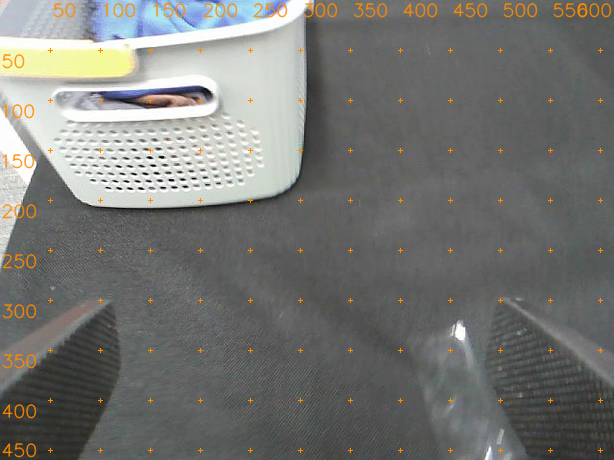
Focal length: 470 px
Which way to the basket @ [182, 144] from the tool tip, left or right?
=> Left.
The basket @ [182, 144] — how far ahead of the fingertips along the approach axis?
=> 28.8 centimetres.
